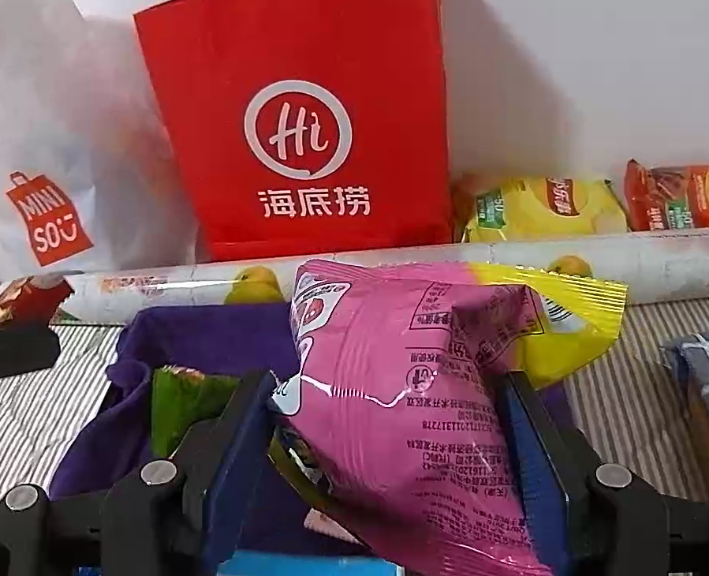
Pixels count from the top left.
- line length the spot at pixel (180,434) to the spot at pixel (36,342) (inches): 6.8
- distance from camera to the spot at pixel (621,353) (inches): 13.4
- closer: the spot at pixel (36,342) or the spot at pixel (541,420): spot at pixel (541,420)
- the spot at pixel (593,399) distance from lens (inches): 12.4
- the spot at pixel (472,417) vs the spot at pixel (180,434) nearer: spot at pixel (472,417)
